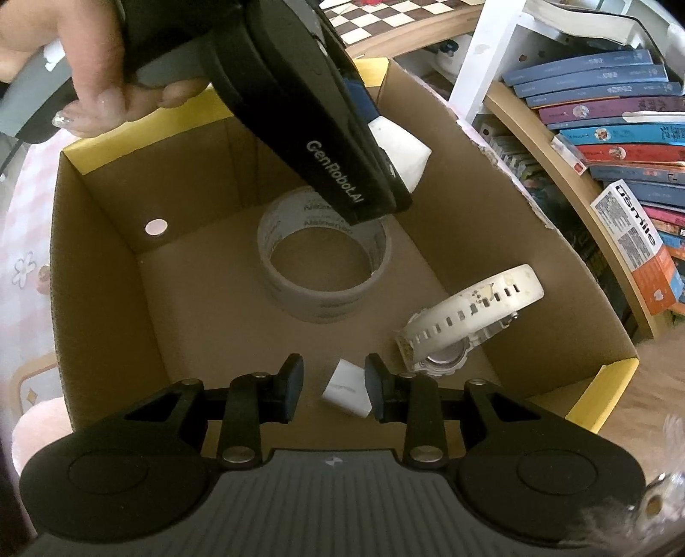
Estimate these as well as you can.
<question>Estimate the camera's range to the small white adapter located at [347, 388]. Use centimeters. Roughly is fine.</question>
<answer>17 centimeters or so.</answer>
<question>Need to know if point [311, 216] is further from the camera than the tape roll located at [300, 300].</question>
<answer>yes</answer>
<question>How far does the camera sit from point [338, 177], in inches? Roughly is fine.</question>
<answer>4 inches, roughly.</answer>
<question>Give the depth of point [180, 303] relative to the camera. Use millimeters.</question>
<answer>That's 208 millimeters.</answer>
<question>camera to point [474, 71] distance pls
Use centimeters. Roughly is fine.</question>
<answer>30 centimeters.</answer>
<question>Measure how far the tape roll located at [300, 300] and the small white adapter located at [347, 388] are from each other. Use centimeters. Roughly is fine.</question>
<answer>Approximately 6 centimeters.</answer>
